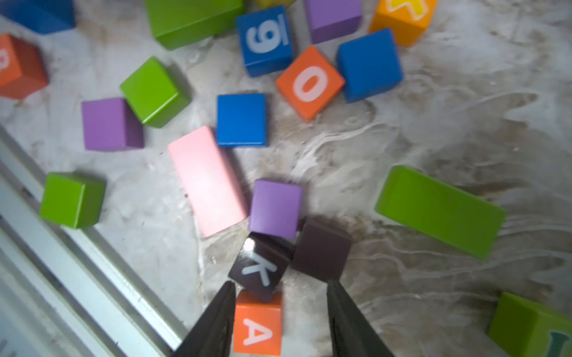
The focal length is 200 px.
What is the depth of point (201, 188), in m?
0.123
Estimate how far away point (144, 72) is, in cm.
12.5
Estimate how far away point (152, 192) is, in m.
0.142
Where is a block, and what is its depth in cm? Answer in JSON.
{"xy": [427, 205], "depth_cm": 11.1}
